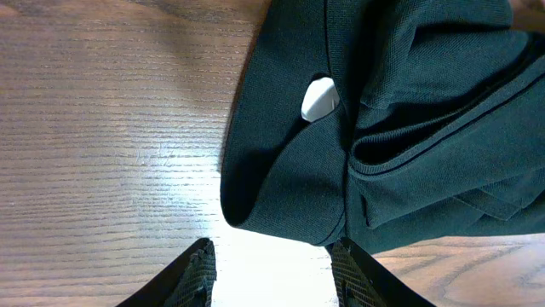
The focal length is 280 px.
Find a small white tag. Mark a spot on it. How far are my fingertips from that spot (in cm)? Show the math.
Where the fingertips would meet: at (272, 251), depth: about 9.5 cm
Small white tag: at (319, 98), depth: about 16.6 cm
Forward = object depth - fingertip depth = 16.6 - 9.5 = 7.1 cm
Right of the fingertips: about 2.8 cm
Down from the fingertips: about -6.7 cm
Distance = sqrt(forward^2 + right^2 + down^2) = sqrt(7.1^2 + 2.8^2 + (-6.7)^2) = 10.2 cm
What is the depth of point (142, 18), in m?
0.141
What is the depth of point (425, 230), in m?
0.200
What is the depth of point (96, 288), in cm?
19.1
